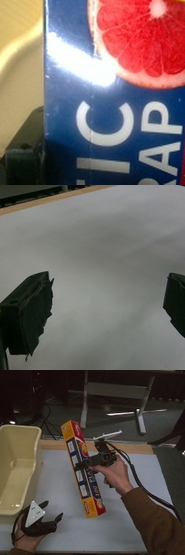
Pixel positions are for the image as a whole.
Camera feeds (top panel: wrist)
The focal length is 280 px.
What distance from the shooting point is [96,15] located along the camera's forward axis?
70mm

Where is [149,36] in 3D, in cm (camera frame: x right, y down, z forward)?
(1.4, -1.4, 6.9)

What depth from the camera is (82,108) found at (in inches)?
2.95

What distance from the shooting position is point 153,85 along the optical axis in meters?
0.07

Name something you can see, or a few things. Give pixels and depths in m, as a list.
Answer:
- plastic wrap box [131, 117]: 0.073 m

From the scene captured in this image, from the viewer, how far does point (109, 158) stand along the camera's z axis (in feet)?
0.25

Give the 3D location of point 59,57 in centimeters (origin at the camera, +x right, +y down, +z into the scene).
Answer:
(-0.8, -0.9, 7.4)

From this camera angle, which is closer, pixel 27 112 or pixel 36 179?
pixel 36 179

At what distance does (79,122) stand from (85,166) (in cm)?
1.3

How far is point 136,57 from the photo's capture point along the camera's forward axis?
7.0 cm

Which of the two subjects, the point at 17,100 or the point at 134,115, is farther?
the point at 17,100

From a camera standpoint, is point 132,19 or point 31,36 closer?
point 132,19

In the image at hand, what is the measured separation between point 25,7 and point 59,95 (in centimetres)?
42.2

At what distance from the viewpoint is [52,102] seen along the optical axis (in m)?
0.08

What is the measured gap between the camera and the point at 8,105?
30.9 centimetres

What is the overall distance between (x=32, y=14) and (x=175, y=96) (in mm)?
436

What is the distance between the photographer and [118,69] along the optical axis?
0.07 m
